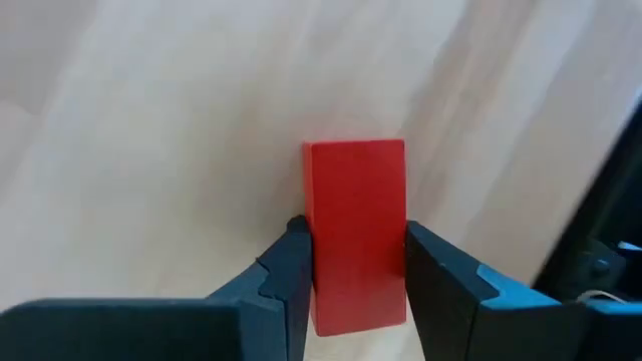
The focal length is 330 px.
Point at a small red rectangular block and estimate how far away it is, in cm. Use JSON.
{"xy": [355, 169], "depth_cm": 9.2}
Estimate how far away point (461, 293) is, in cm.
6.3
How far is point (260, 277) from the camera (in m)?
0.07
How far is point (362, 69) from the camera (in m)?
0.09
